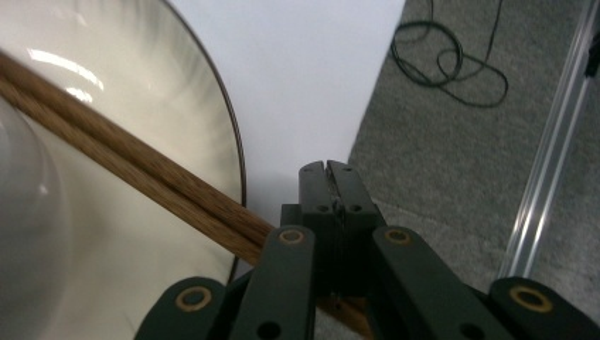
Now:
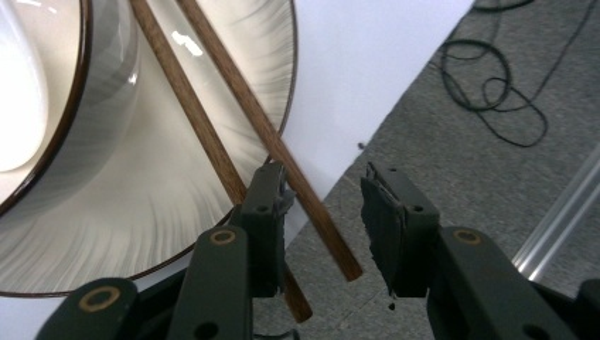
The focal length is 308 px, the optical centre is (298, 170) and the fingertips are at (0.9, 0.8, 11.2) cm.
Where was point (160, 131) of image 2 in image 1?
[123, 233]
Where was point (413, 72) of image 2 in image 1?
[371, 84]
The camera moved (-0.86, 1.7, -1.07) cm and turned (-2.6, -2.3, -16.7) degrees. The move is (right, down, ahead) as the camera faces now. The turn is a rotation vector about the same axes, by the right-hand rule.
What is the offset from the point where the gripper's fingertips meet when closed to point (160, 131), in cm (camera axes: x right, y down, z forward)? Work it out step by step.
In image 1: (123, 233)
Lens distortion: small
With the camera's turn undone = (123, 233) rotated by (2.6, 2.3, 16.7) degrees = (131, 168)
Parallax in y = 168 - 131 = 37 px
Pixels from centre = 168 - 170 = -2 px
Depth = (focal length * move down - pixels from centre * move ahead) / parallax = (308 * 1.7 - (-2) * (-1.07)) / 37 = (523.6 - 2.14) / 37 = 521.46 / 37 = 14.1 cm
Right of the camera = (x - centre x) * depth / focal length = (160 - 298) * 14.1 / 308 = -6.3 cm
Down from the camera = (y - centre y) * depth / focal length = (131 - 170) * 14.1 / 308 = -1.8 cm
Offset = (right, down, depth) - fingertips = (-6.3, -1.8, 14.1) - (0.9, 0.8, 11.2) = (-7.2, -2.6, 2.9) cm
Between the fingers? no
